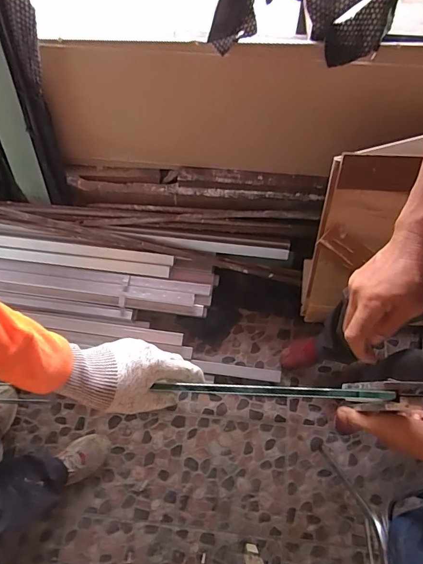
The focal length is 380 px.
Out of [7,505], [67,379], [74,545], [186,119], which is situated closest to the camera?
[67,379]

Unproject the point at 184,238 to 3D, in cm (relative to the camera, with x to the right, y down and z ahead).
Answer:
(-9.3, -14.0, 131.8)

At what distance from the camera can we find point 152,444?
3.909 feet

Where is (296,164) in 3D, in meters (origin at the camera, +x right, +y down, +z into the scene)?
(0.290, -0.387, 1.337)

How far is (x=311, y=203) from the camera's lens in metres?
1.326

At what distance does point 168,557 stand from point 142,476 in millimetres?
241

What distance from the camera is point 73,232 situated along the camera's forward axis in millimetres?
1313

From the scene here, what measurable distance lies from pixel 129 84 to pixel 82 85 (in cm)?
14.9

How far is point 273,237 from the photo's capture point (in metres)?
1.338

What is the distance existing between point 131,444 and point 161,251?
2.142ft

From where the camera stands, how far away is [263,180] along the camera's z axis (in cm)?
133.6

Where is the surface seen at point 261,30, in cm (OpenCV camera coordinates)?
(13.4, -66.7, 109.0)

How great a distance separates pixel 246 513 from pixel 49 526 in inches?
24.03

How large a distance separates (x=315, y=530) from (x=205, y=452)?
40.4cm

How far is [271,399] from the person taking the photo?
4.069 feet

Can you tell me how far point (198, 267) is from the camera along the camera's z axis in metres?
1.354

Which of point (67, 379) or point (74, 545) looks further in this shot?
point (74, 545)

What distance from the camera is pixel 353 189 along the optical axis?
3.436 ft

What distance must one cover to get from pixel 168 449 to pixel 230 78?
1.152 metres

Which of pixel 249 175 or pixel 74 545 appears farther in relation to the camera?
pixel 249 175

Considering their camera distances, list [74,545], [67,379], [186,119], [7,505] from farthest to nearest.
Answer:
[186,119]
[74,545]
[7,505]
[67,379]

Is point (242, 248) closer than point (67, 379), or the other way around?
point (67, 379)

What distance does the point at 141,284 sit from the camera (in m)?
1.297
